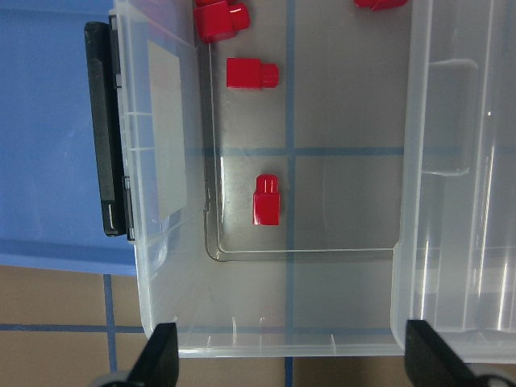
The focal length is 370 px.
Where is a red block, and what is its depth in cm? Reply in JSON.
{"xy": [266, 197], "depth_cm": 42.9}
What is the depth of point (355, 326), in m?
0.493
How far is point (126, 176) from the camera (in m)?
0.304
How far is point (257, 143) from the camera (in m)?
0.456
